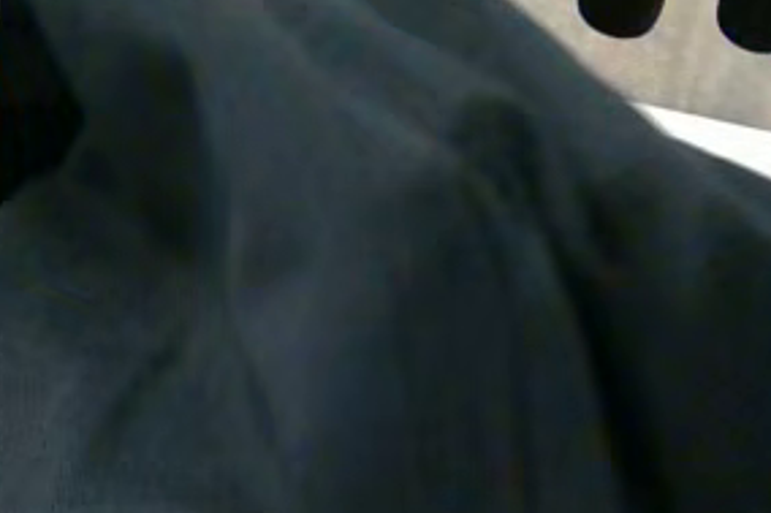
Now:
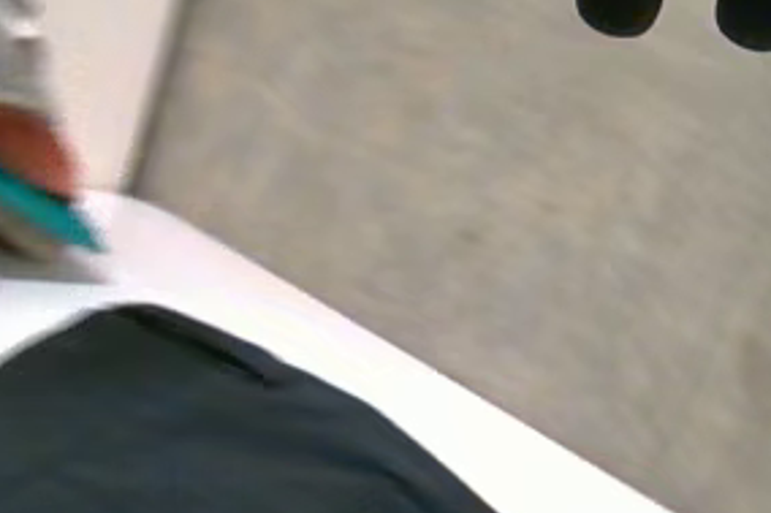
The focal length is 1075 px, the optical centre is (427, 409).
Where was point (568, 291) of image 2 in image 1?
out of view
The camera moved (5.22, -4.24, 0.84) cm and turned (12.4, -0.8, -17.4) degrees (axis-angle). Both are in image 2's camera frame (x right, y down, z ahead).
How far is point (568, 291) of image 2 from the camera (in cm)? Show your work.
In image 1: out of view, so can't triangulate
Depth by eye ≈ 73.3 cm
